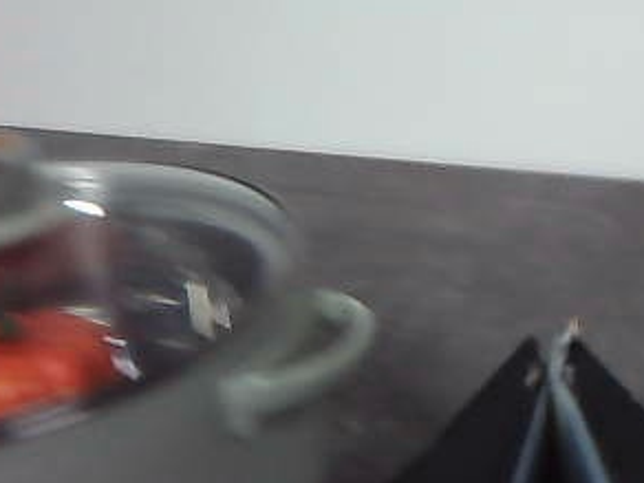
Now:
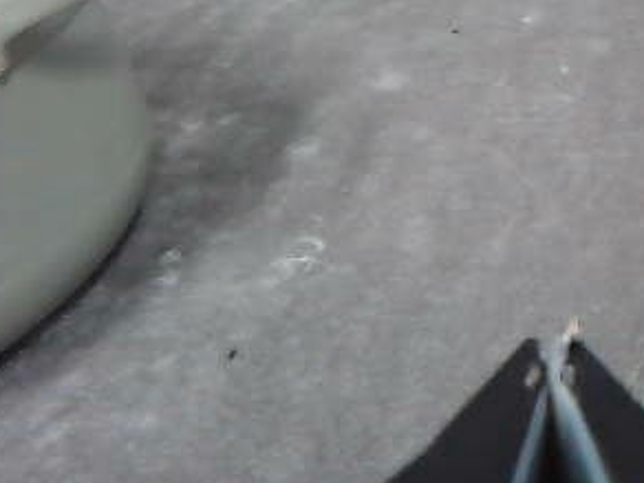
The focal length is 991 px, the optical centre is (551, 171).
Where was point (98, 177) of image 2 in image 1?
out of view
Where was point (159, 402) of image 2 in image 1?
out of view
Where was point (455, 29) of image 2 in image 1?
hidden
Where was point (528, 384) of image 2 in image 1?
on the gripper
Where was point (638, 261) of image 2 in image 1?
out of view
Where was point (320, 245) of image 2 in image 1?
out of view
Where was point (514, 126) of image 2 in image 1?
out of view
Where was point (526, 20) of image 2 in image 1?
out of view
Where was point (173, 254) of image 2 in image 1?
out of view
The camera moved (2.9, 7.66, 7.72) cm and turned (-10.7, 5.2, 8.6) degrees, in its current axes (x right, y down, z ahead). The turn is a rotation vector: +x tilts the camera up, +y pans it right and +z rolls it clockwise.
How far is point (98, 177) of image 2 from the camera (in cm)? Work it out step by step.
Same point in image 1: out of view, so can't triangulate
Estimated depth ≈ 33.7 cm
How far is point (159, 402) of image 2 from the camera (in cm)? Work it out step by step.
Same point in image 1: out of view, so can't triangulate
Estimated depth ≈ 31.1 cm
